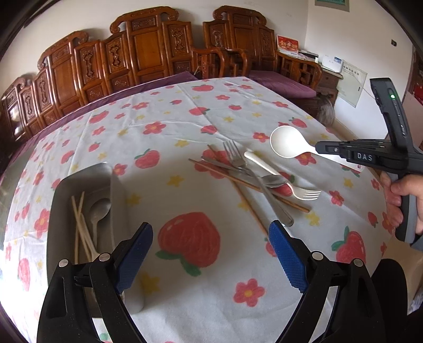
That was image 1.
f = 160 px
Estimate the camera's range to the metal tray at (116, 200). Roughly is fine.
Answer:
The camera is 179 mm from the metal tray at (116, 200).
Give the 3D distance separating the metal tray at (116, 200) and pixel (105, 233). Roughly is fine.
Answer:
Best guess: 62 mm.
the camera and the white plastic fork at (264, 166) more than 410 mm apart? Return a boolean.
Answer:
False
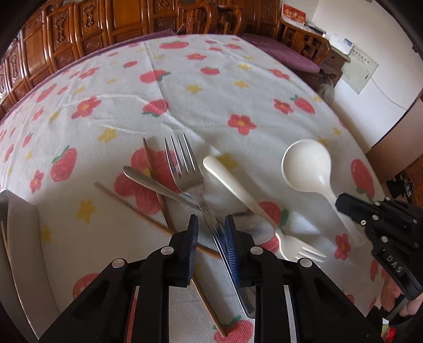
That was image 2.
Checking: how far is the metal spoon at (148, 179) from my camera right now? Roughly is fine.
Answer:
Looks like 143 mm.
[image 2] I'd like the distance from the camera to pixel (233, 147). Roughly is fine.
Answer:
That's 172 mm.
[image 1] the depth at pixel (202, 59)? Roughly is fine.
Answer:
About 841 mm.
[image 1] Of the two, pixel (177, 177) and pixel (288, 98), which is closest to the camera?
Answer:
Pixel (177, 177) is the nearer one.
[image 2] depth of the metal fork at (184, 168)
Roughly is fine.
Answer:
It's roughly 154 mm from the lens.
